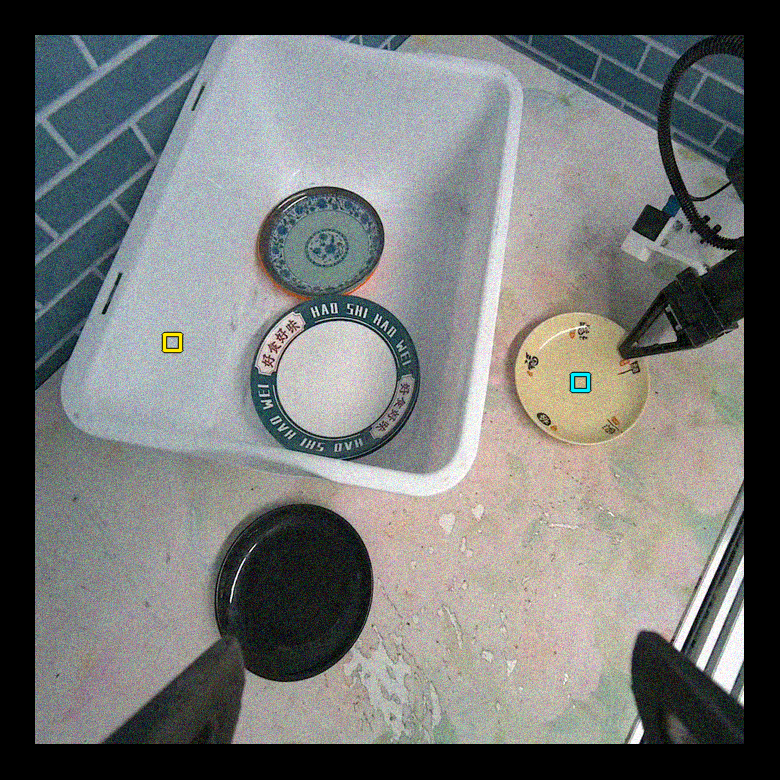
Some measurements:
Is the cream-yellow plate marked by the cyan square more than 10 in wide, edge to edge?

No.

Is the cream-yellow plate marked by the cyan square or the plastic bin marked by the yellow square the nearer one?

The plastic bin.

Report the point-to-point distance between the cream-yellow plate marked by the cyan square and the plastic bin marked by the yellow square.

16.9 in.

